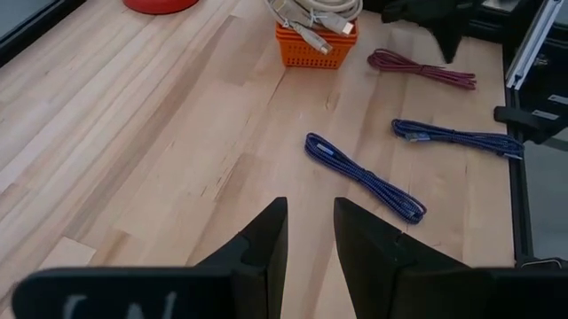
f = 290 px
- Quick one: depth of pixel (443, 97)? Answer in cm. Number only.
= 43.2
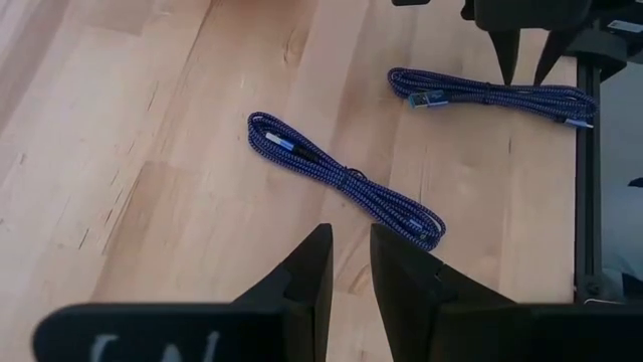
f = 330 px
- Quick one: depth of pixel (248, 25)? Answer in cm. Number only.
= 28.3
